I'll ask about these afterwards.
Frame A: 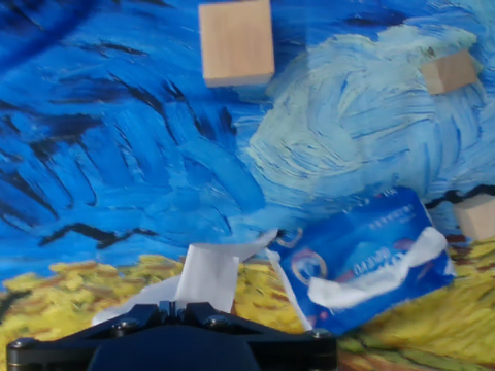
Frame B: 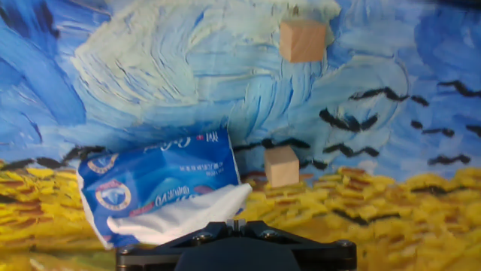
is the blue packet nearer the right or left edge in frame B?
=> left
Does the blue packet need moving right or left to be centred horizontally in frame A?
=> left
